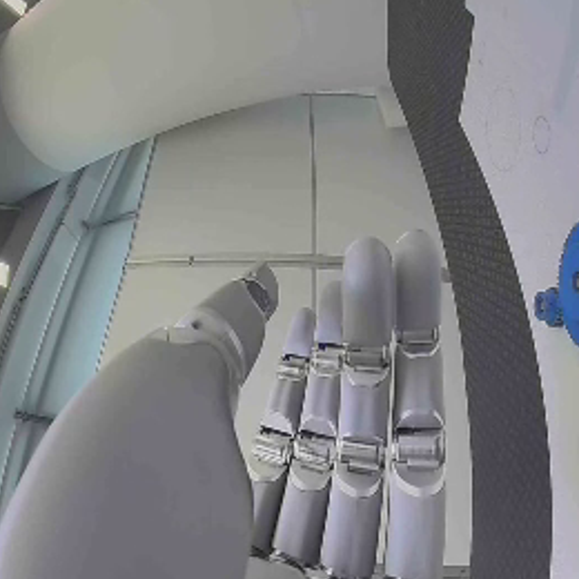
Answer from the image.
camera-to-spot at (105, 250) distance: 188 centimeters
depth at the spot at (319, 108): 172 centimeters
the spot at (14, 375) distance to camera: 138 centimeters
the spot at (188, 65) vs the spot at (453, 172) closest: the spot at (453, 172)
distance camera to the spot at (21, 373): 144 centimeters
